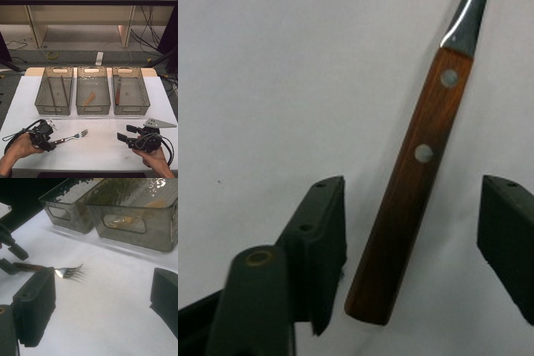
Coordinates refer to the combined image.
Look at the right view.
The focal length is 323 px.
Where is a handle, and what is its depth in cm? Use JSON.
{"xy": [410, 184], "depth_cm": 10.6}
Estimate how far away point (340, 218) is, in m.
0.090
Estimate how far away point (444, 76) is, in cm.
11.2
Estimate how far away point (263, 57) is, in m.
0.115
